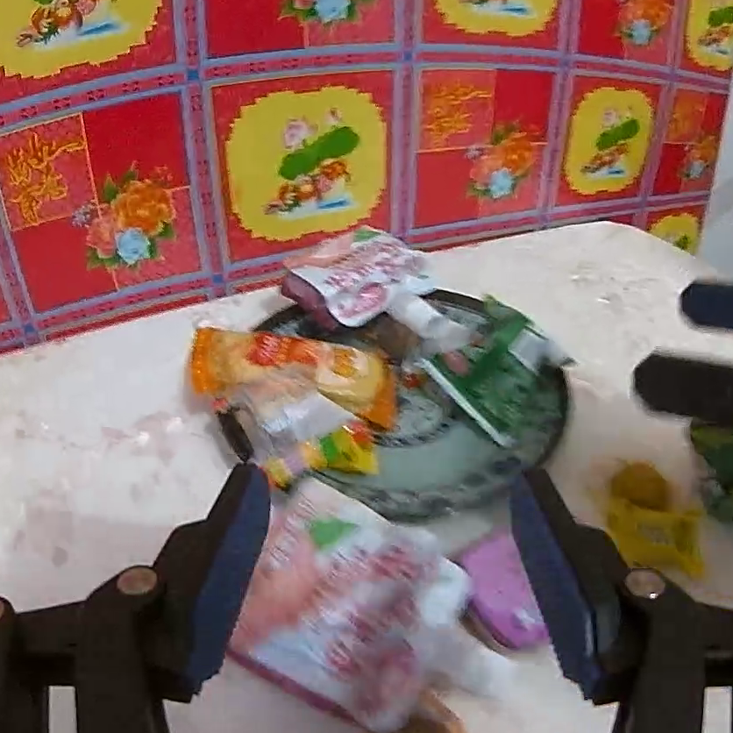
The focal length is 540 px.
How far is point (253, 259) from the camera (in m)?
0.38
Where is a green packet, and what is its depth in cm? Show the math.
Location: (494, 374)
Edge pixels: (463, 408), (540, 331)
Span in the image = √((540 - 463)² + (408 - 331)²) = 109 px
Physical span ≈ 5.2 cm
Distance = focal length · physical span / span in the image = 540 · 5.2 / 109 = 25.8 cm
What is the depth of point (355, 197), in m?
0.39
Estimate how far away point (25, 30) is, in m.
0.22
